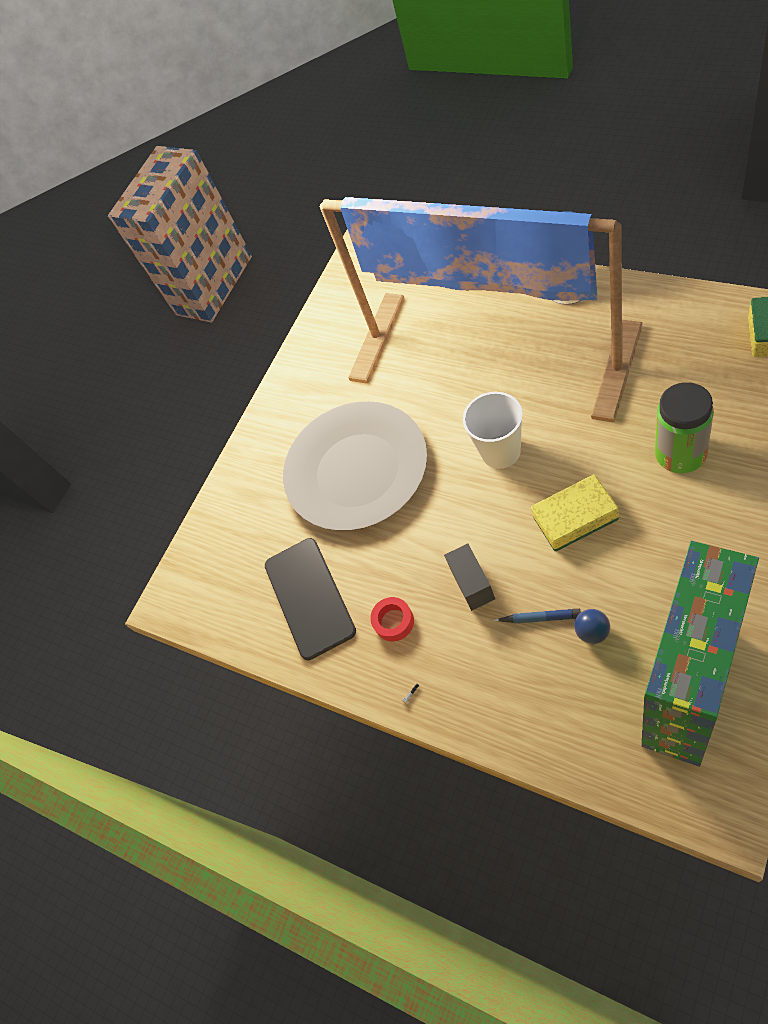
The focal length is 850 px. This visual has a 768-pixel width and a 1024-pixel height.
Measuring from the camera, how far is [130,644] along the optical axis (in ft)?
6.904

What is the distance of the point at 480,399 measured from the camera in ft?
3.503

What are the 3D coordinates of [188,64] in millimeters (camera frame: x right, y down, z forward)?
(-674, -1542, 2920)

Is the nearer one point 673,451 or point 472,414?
point 673,451

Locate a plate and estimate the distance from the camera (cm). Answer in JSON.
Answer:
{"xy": [354, 465], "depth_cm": 116.2}

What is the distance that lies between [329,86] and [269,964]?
270.9cm

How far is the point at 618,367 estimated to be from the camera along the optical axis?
1112mm

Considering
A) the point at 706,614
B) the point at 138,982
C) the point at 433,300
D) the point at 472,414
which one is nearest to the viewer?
the point at 706,614

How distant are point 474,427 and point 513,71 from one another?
212.3 cm

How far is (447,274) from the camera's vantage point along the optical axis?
105.4 centimetres

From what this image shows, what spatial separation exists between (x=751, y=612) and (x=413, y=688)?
38.9 cm

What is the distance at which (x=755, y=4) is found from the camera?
262.4 cm

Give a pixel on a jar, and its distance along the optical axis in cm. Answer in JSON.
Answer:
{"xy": [683, 427], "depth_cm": 95.3}

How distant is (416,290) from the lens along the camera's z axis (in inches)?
50.75

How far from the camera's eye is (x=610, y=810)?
0.884 meters

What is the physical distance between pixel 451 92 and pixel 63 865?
2.524m

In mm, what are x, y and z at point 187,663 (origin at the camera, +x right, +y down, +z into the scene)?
(-473, 365, 2040)

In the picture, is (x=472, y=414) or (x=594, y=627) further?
(x=472, y=414)

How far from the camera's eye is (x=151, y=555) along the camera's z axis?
87.20 inches
